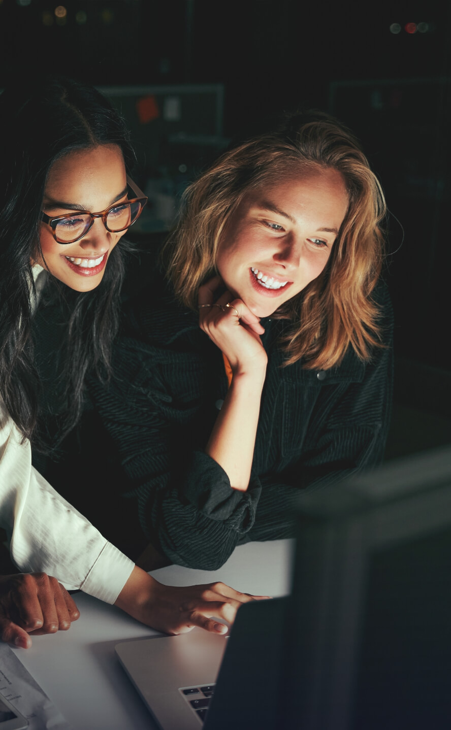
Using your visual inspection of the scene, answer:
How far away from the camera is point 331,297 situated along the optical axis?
4.52ft

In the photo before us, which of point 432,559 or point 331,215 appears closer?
point 432,559

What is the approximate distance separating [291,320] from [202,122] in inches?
114

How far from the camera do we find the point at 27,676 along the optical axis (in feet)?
2.67

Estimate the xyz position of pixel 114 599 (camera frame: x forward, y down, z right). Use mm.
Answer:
(985, 330, -157)

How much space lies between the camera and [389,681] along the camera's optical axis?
436 mm

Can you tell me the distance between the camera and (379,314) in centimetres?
143

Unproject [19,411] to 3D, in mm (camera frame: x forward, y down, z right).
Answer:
(1160, 77, -342)

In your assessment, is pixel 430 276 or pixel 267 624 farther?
pixel 430 276

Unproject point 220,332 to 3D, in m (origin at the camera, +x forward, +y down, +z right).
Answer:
(1.30, -0.06, -0.01)

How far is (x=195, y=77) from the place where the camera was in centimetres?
512

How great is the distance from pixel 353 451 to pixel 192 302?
43cm

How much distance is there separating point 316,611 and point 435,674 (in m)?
0.10

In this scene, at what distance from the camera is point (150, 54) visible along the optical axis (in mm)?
5281

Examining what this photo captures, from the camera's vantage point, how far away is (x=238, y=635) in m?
0.52

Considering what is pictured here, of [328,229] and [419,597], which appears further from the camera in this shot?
[328,229]

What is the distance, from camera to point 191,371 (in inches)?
54.5

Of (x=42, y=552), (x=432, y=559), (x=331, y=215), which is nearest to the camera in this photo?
(x=432, y=559)

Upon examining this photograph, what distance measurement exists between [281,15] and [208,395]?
391 centimetres

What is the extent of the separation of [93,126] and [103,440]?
1.92ft

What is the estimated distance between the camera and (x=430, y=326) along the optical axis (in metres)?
4.15

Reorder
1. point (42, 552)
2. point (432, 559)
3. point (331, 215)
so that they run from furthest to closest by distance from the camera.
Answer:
point (331, 215), point (42, 552), point (432, 559)

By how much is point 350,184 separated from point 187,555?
2.42ft
